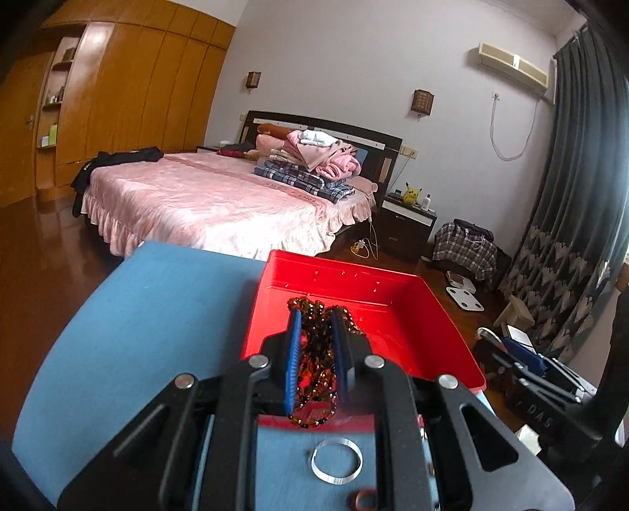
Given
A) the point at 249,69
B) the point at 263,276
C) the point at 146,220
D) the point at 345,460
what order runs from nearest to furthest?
1. the point at 345,460
2. the point at 263,276
3. the point at 146,220
4. the point at 249,69

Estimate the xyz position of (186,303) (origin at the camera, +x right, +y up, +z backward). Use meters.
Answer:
(-0.174, -0.061, -0.288)

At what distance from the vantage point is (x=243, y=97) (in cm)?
262.9

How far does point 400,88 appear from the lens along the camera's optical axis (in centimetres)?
188.1

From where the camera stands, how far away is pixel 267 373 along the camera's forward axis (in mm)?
76

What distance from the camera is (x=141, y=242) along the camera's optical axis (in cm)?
66.4

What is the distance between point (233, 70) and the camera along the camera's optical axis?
2.55 metres

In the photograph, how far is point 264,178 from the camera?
139.0 cm

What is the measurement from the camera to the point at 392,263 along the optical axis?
75.40 inches

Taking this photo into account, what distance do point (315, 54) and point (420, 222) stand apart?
2256 millimetres

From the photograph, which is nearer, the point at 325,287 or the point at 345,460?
the point at 345,460

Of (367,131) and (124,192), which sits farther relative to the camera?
(367,131)

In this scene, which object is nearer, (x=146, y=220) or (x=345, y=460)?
(x=345, y=460)

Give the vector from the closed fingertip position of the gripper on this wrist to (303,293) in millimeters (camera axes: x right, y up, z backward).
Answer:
(-20, -21, -245)

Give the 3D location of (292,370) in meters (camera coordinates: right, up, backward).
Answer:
(-0.008, -0.040, -0.078)

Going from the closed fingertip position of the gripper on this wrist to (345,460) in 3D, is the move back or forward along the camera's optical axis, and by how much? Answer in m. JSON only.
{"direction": "forward", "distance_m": 0.028}

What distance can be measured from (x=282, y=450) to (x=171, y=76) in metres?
3.62

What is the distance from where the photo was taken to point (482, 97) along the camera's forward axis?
1.54m

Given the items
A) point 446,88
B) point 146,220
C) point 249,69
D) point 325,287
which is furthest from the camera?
point 249,69

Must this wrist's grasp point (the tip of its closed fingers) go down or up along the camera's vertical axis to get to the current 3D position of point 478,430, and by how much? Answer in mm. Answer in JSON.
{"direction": "down", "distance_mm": 17}

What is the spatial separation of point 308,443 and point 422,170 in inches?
94.39

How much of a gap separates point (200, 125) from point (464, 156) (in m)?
3.46

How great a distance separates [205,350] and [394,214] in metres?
1.93

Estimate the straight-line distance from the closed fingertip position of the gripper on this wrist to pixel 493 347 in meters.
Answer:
0.15

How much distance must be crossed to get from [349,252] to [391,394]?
1.85 meters

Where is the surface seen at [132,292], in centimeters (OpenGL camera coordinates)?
(-25.8, -4.8, -26.5)

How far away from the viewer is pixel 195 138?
9.662ft
